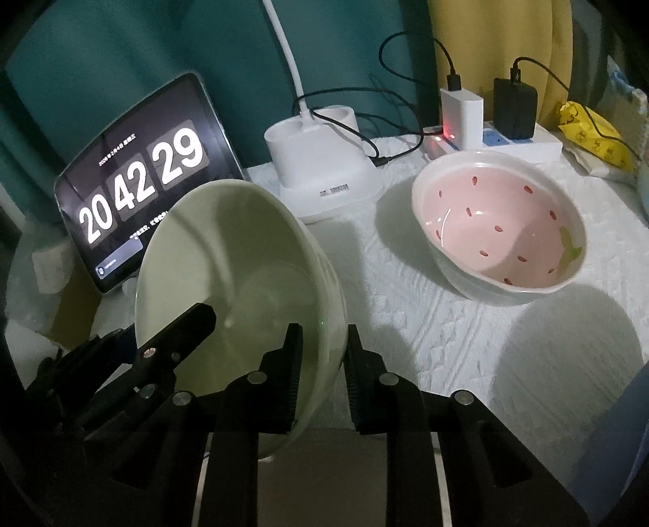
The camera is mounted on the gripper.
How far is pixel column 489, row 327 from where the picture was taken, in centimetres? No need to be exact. 13
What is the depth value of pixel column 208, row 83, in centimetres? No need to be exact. 21
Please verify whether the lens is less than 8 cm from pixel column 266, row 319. no
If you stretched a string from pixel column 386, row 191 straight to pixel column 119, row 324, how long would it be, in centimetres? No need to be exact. 33
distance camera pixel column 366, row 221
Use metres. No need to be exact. 0.21
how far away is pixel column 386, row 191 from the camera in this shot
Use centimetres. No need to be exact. 23
